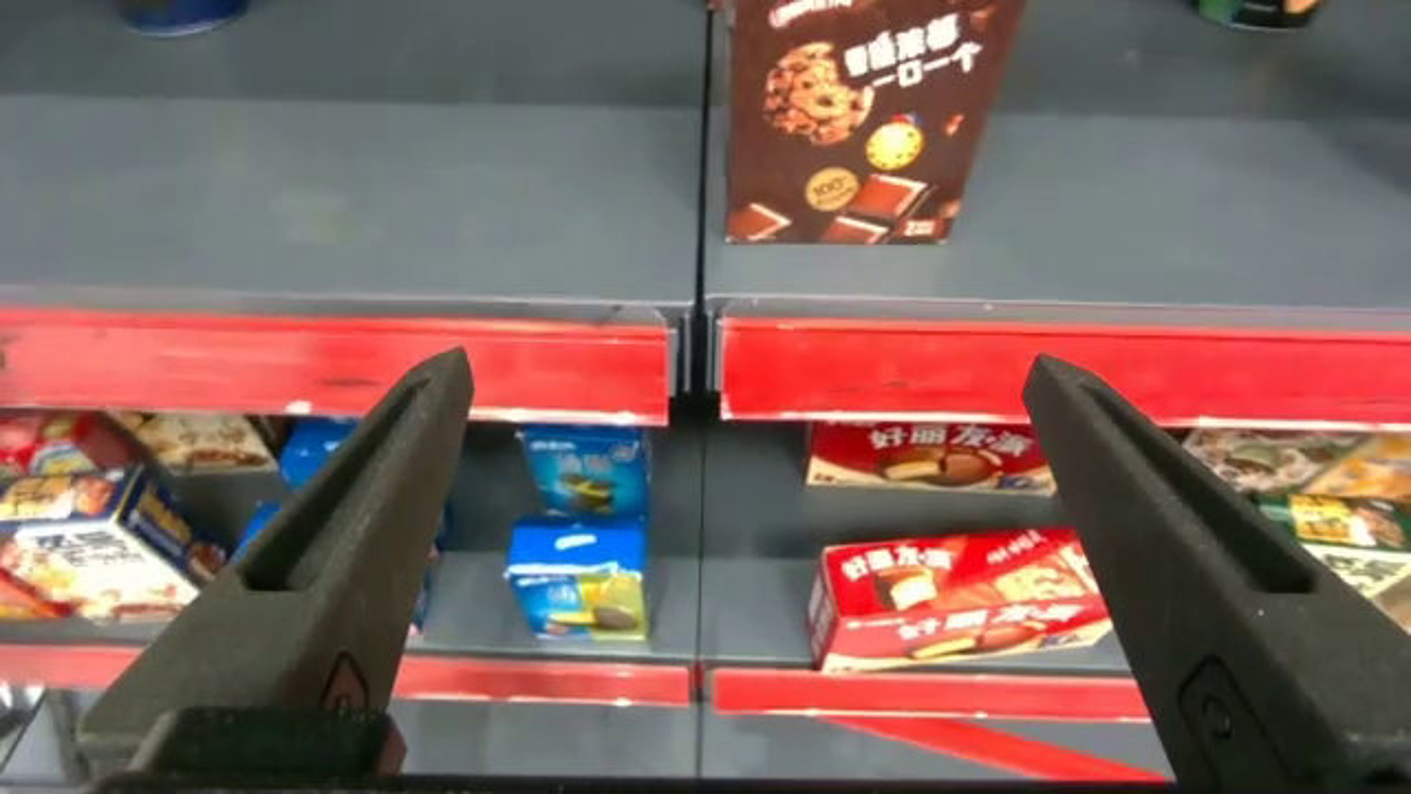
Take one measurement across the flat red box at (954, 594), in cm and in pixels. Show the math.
Physical size ≈ 9.9 cm
Edges: (949, 536), (961, 657)
Apparent size = √((961 − 949)² + (657 − 536)²) = 122 px
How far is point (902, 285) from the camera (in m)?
0.29
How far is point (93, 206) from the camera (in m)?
0.31
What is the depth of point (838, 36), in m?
0.24
